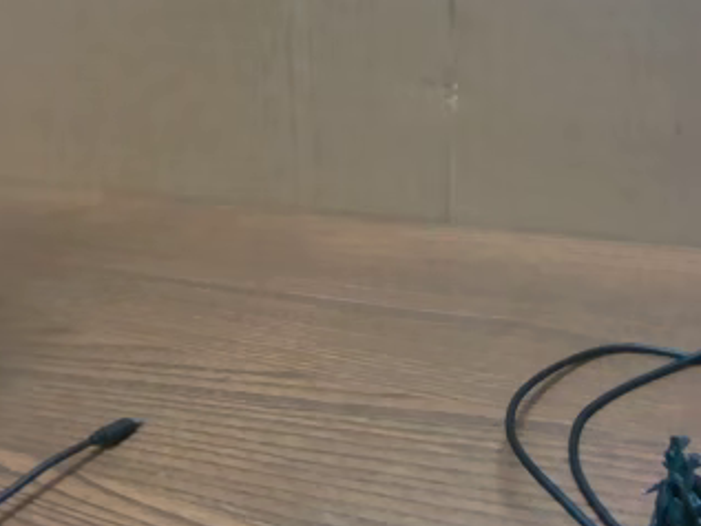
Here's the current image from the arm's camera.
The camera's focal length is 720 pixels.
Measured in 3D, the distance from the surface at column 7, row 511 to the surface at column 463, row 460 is 23.5cm.
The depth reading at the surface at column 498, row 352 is 46.7cm.
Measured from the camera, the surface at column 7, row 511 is 35.6cm away.
